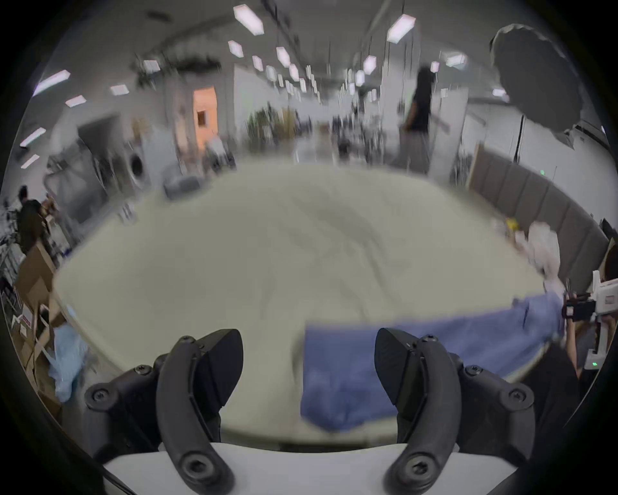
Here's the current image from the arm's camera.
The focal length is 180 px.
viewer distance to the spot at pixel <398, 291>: 0.3 meters
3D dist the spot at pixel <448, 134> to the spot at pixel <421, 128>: 0.9 meters
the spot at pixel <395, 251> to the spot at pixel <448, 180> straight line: 3.0 meters
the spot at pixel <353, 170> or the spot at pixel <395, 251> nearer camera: the spot at pixel <395, 251>
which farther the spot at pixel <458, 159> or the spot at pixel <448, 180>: the spot at pixel <448, 180>
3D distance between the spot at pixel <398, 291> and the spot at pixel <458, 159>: 3.0 meters
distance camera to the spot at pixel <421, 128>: 2.7 meters
